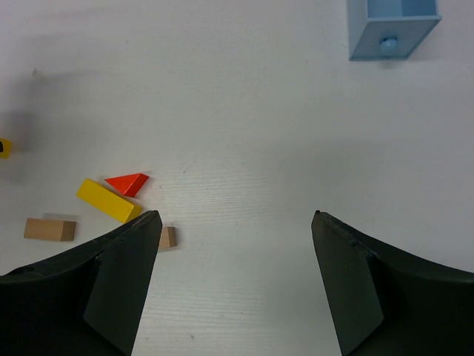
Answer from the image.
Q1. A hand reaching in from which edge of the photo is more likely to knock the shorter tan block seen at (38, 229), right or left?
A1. left

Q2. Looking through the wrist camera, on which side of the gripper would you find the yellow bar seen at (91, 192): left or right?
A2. left

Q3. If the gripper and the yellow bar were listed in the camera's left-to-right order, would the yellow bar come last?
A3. no

